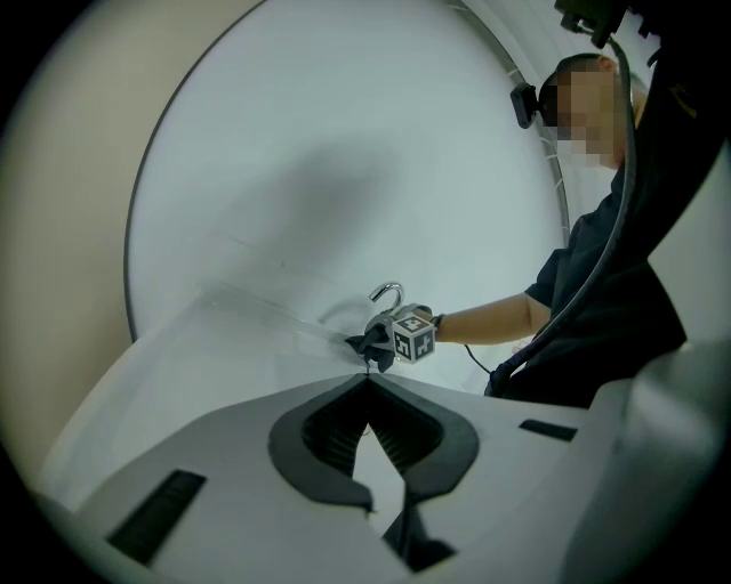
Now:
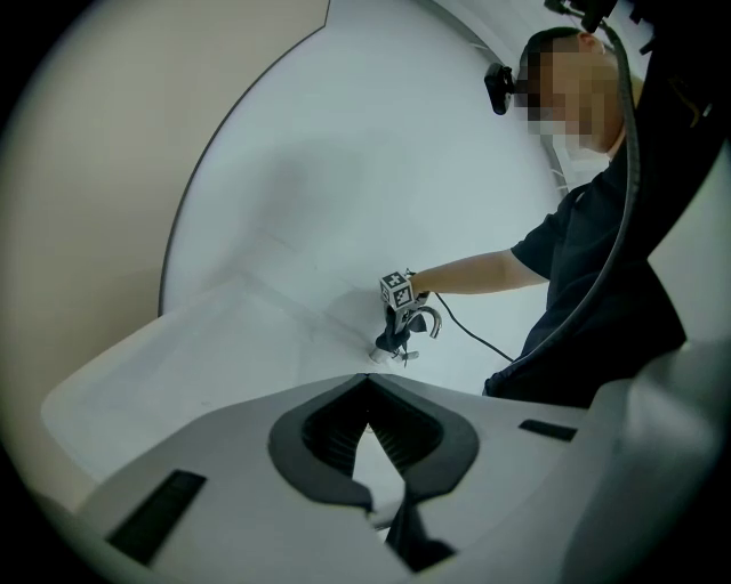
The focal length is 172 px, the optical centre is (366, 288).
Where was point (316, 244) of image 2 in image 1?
[279, 239]
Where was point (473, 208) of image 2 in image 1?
[458, 178]
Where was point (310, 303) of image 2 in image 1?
[283, 307]
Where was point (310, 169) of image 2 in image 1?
[260, 153]
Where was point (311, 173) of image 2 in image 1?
[262, 158]
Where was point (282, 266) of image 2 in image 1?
[245, 270]
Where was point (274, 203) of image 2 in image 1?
[225, 200]
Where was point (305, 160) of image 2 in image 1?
[254, 143]
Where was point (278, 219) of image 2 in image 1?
[231, 218]
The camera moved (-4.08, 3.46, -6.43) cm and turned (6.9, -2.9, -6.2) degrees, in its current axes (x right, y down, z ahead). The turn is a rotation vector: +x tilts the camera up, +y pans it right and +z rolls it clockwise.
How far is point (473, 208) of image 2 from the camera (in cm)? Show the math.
In image 1: (458, 178)
Lens distortion: too large to triangulate
Estimated depth ≈ 63.9 cm
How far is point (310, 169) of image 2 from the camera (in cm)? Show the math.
In image 1: (260, 153)
Lens distortion: too large to triangulate
Estimated depth ≈ 43.2 cm
